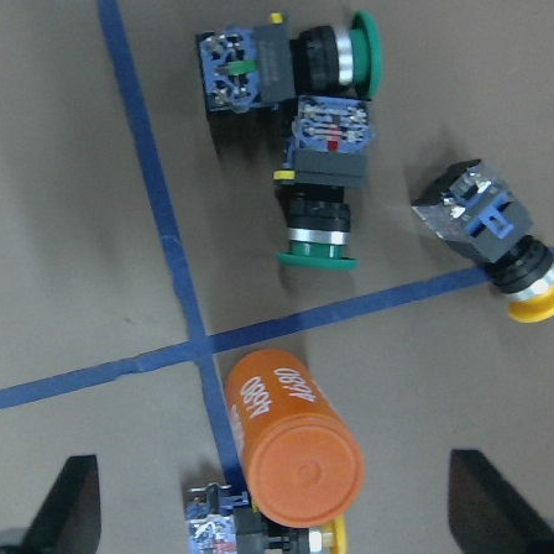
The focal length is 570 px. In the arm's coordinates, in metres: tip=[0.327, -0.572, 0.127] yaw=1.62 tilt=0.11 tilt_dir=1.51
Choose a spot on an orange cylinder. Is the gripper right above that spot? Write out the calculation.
Orange cylinder: pixel (292, 454)
Spot straight below the gripper: (222, 340)
Offset right in the image ≈ 0.019 m
Offset up in the image ≈ -0.024 m
Image right, in the arm's axes = (cos(yaw), sin(yaw)) = (cos(1.62), sin(1.62)) = (-0.049, 0.999)
Image up, in the arm's axes = (-sin(yaw), cos(yaw)) = (-0.999, -0.049)
Move = offset right × image right + offset up × image up = 0.019 × (-0.049, 0.999) + (-0.024) × (-0.999, -0.049) = (0.023, 0.020) m
Target = tip + move = (0.327, -0.572) + (0.023, 0.020) = (0.350, -0.552) m
Distance to move = √(0.023² + 0.020²) = 0.030 m
Lined up (within 0.02 m)? 0.030 ≥ 0.02, so no
